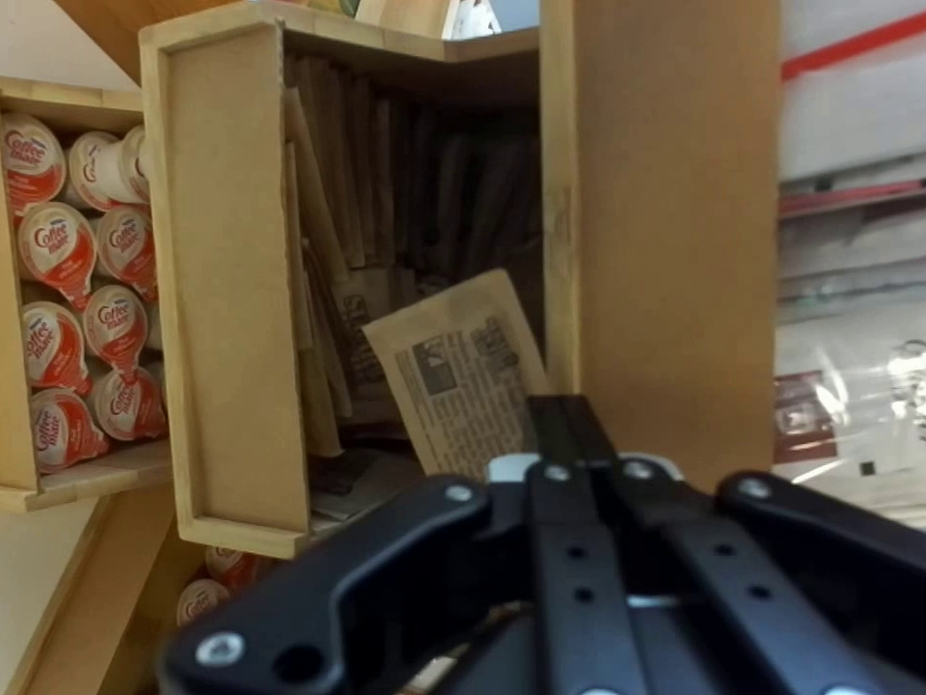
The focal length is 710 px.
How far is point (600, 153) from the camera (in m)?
0.165
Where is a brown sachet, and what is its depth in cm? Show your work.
Position in the image: (452, 356)
Edge pixels: (400, 411), (538, 352)
Size in pixels = √((538 − 400)² + (411 − 352)²) = 150 px
Real size ≈ 4.0 cm
Distance from the camera = focal length × real size ÷ size in pixels = 710 × 4.0 ÷ 150 = 18.9 cm
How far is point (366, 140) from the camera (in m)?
0.247
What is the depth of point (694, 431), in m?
0.164
